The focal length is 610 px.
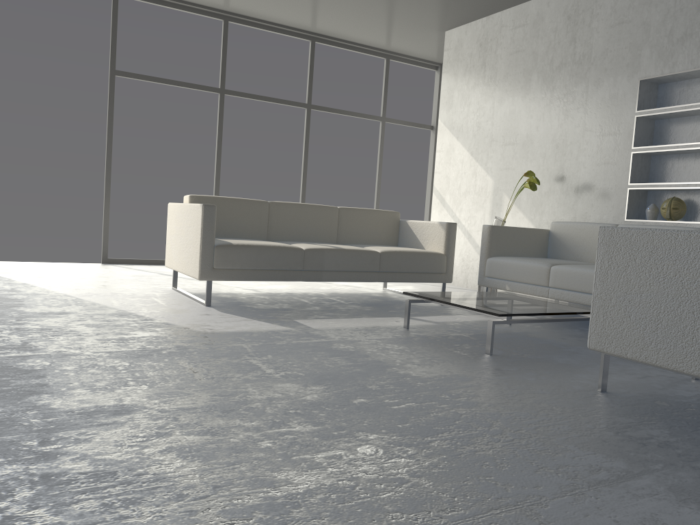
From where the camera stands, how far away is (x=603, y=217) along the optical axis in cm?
443

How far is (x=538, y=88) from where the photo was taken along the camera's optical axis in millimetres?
4997

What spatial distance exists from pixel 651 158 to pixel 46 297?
4102mm

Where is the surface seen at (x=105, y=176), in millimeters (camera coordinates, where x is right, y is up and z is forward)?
(-2228, 789, 5528)

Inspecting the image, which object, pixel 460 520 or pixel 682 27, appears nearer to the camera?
pixel 460 520

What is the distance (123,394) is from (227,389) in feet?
1.00

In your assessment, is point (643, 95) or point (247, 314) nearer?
point (247, 314)

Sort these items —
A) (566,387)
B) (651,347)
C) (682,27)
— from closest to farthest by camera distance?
(651,347), (566,387), (682,27)

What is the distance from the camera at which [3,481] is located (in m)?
1.18

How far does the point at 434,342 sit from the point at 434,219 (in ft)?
11.0

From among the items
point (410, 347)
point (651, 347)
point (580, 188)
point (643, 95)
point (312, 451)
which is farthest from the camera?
point (580, 188)

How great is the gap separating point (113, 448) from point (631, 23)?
14.4 ft

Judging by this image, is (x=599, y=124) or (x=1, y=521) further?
(x=599, y=124)

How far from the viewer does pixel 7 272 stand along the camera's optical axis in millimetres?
4473

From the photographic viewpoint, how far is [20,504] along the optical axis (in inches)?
43.1

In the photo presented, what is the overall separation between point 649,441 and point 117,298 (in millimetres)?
2934

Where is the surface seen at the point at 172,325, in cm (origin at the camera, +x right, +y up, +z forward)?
(-84, -30, 288)

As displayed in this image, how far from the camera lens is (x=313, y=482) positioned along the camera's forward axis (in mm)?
1271

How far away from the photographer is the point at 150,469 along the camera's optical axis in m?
1.28

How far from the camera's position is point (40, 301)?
3.28 metres

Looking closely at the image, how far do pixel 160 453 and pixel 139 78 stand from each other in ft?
16.3

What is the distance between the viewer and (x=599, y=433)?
172 centimetres

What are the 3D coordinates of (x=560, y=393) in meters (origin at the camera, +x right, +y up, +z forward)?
(0.74, -0.46, 2.13)
